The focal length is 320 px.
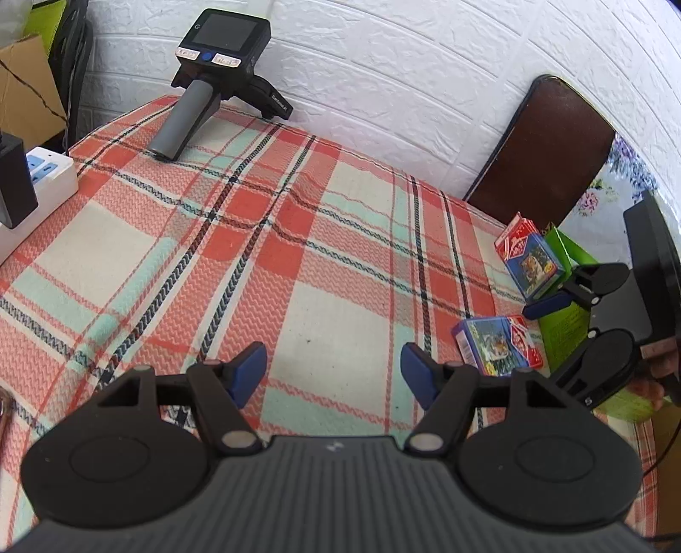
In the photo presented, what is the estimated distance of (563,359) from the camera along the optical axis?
249mm

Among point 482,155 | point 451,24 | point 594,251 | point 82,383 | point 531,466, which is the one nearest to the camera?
point 531,466

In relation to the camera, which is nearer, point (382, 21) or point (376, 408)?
point (376, 408)

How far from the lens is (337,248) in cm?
26.9

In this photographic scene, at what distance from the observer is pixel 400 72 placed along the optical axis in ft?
1.171

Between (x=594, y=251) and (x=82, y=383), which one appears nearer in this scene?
(x=82, y=383)

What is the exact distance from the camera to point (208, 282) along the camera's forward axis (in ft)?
0.667

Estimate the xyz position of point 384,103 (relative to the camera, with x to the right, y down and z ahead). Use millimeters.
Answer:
(70, -244, 391)

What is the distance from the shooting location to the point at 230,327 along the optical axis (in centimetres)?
18.8

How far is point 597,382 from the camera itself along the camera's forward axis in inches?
5.14

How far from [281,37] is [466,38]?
251 millimetres

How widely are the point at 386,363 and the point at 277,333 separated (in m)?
0.076

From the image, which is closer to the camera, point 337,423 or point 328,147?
point 337,423

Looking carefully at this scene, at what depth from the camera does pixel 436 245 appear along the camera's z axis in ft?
1.082

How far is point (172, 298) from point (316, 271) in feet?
0.358

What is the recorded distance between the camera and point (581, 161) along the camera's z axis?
14.07 inches

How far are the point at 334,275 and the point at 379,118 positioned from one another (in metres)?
0.283

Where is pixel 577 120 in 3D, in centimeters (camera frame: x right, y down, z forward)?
(36.0, -23.4, 32.0)

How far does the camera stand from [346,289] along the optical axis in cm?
24.1

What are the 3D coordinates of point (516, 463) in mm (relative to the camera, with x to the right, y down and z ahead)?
(38, 38, 49)

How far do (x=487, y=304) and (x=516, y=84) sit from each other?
0.317 metres

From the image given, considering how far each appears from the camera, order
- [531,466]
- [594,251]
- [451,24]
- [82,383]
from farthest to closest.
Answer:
[594,251], [451,24], [82,383], [531,466]

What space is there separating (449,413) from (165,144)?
12.33 inches
